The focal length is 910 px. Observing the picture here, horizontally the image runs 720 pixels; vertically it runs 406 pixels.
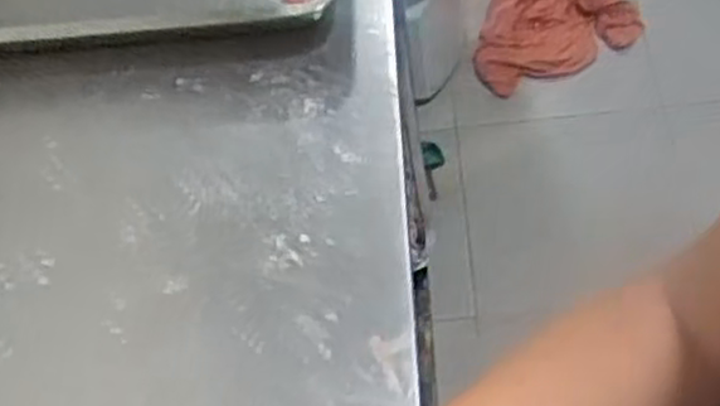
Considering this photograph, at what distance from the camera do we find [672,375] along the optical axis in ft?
1.252

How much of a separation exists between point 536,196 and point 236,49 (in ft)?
3.086

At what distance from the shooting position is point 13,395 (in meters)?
0.666

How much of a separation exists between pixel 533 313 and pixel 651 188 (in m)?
0.332

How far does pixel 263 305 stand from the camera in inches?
26.63

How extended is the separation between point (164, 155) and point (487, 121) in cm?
104.2

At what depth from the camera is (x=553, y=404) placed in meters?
0.385

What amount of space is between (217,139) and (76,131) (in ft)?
0.398

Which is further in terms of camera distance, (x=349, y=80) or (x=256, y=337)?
(x=349, y=80)

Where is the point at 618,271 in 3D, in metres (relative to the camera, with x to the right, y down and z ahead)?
(0.452, 0.120, 1.551)

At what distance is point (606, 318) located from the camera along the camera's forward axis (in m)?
0.407

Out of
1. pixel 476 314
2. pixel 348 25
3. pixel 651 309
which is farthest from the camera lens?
pixel 476 314

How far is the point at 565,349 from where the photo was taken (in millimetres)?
399

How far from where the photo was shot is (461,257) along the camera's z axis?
1589 mm

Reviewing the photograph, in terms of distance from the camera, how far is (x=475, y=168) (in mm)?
1680

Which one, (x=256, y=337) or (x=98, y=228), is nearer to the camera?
(x=256, y=337)

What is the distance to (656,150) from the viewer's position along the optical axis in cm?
166.4

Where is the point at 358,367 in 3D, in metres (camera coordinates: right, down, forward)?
(-0.001, 0.115, 0.637)

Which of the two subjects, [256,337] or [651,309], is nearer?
[651,309]

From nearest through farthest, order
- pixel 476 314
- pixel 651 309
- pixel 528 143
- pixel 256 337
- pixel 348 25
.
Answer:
pixel 651 309 → pixel 256 337 → pixel 348 25 → pixel 476 314 → pixel 528 143

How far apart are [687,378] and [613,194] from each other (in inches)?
51.18

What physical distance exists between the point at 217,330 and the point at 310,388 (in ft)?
0.281

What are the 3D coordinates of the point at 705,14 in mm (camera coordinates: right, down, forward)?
(733, -400, 1878)
